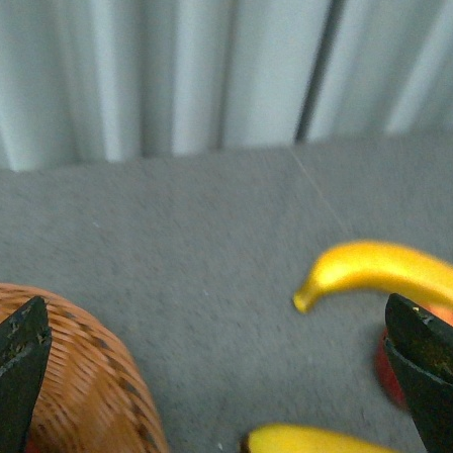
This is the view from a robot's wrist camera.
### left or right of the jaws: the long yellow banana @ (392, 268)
right

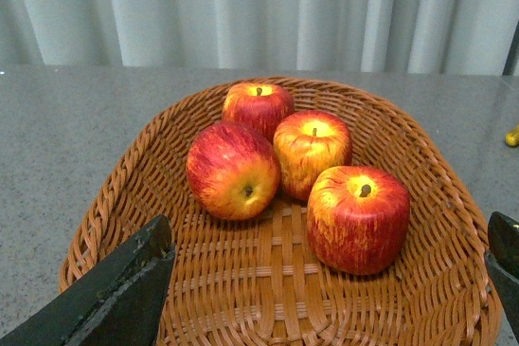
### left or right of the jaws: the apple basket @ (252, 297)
left

